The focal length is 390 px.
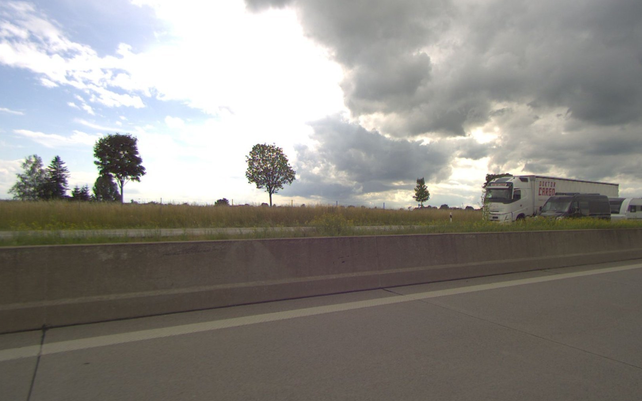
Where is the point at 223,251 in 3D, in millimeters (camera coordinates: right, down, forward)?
(-1418, 715, 5627)

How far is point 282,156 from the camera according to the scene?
40.4m

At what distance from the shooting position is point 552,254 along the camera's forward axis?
1019 cm

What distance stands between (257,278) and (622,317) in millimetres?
5073

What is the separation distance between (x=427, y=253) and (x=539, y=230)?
13.5 feet

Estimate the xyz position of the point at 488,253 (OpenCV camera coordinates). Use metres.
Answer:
(3.75, 1.14, 8.85)

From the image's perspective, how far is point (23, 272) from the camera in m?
4.34

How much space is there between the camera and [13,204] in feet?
77.9

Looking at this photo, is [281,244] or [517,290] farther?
[517,290]

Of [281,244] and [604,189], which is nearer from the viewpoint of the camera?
[281,244]

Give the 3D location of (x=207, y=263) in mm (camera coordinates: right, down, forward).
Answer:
(-1603, 849, 5464)

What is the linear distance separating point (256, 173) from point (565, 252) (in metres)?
31.7

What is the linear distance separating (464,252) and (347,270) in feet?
10.2

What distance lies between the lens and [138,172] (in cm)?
3383

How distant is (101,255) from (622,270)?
10.9 metres

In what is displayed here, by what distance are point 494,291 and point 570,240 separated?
5665mm

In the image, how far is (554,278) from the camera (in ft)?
26.2

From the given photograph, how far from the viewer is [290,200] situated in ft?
108

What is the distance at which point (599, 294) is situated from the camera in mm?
6705

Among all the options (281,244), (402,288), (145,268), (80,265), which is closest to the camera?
(80,265)

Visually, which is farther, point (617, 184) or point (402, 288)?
point (617, 184)

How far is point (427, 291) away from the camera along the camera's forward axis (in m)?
6.60

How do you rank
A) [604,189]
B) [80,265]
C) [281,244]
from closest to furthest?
[80,265], [281,244], [604,189]
